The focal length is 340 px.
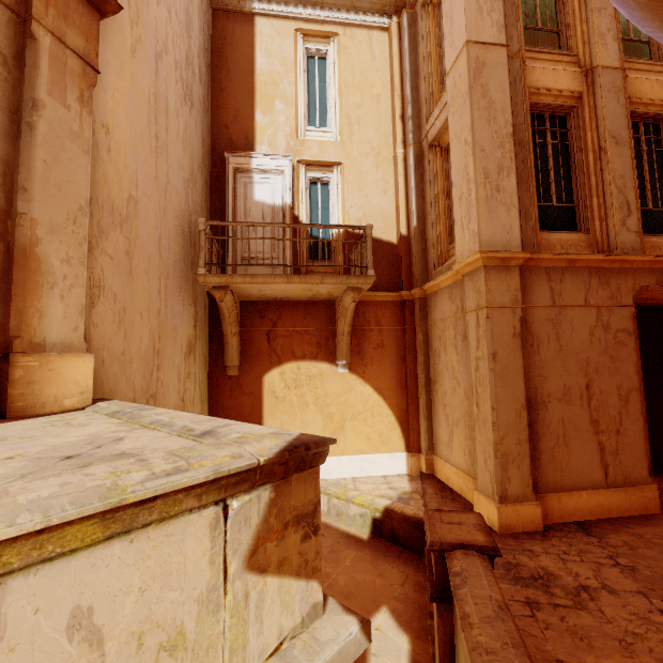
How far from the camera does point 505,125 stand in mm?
6132

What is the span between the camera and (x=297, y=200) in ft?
29.9

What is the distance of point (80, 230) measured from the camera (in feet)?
12.0

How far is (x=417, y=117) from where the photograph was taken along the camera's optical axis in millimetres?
9113

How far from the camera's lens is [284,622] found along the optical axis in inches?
61.5

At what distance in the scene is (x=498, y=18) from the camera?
632cm

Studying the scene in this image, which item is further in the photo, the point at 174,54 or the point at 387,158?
the point at 387,158

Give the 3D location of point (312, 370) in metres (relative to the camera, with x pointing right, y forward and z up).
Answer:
(-0.48, 8.69, -1.00)

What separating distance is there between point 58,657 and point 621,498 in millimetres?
7944

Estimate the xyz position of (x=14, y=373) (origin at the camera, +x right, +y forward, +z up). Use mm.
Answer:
(-2764, 2981, -370)

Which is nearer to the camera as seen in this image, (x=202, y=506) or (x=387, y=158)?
(x=202, y=506)

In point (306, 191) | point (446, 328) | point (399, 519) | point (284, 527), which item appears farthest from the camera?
point (306, 191)

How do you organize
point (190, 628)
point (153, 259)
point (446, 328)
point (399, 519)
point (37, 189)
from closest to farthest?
point (190, 628) < point (37, 189) < point (153, 259) < point (399, 519) < point (446, 328)

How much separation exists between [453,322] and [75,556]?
23.8 ft

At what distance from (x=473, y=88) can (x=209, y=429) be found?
7.18m

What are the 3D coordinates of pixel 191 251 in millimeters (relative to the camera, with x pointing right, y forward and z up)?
(-3016, 7391, 1717)

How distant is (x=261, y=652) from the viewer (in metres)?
1.46

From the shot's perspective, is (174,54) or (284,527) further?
(174,54)

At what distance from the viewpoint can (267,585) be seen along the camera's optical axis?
4.95 ft

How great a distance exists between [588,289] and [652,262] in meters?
1.43

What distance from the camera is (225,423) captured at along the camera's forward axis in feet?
6.98

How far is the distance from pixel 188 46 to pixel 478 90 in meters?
6.18

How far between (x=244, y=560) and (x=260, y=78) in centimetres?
1115
